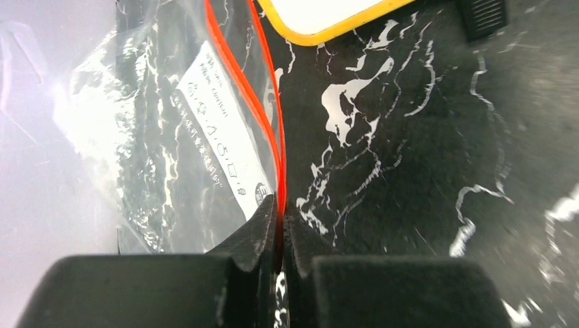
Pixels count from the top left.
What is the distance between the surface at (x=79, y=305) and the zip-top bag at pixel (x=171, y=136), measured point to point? 10.6 inches
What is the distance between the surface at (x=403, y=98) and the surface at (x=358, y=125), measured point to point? 1.2 inches
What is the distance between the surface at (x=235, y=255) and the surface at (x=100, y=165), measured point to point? 13.9 inches
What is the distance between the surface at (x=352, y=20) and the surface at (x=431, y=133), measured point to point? 2.9 inches
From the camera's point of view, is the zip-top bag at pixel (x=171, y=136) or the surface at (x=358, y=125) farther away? the zip-top bag at pixel (x=171, y=136)
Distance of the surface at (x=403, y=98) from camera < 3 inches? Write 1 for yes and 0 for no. 0
